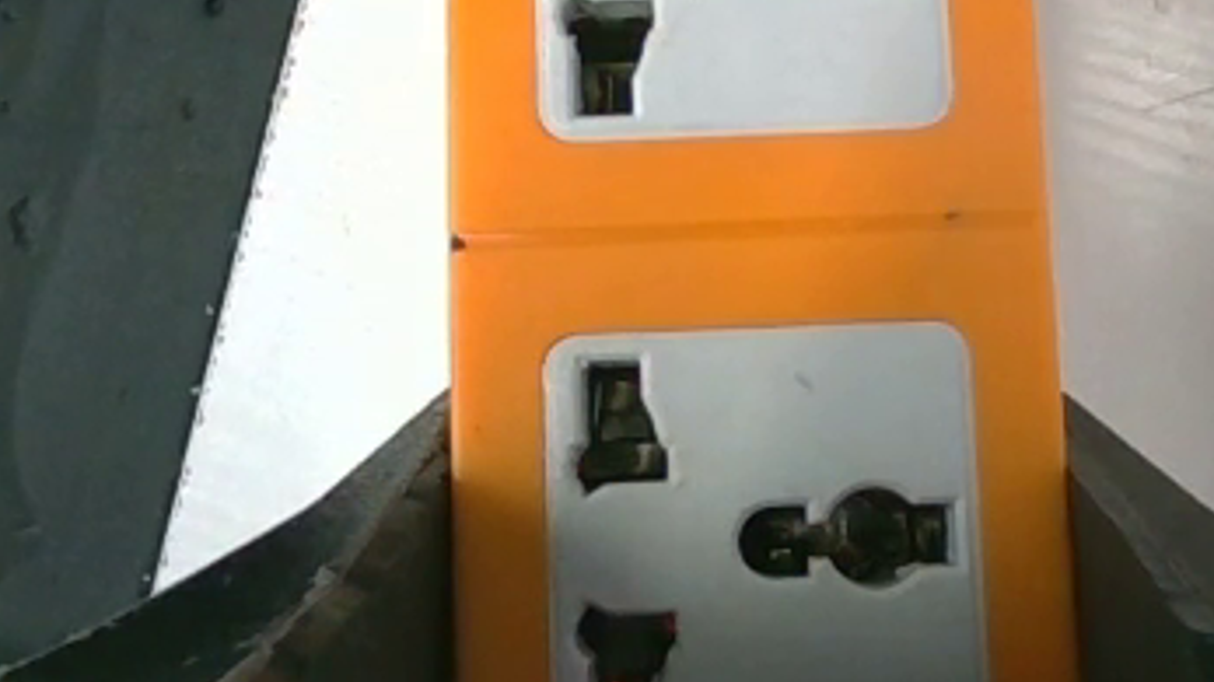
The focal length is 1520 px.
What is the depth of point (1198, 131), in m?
0.223
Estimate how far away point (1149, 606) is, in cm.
9.9
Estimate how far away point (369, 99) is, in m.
0.256
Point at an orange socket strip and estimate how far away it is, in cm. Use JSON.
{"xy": [753, 320], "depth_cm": 12.2}
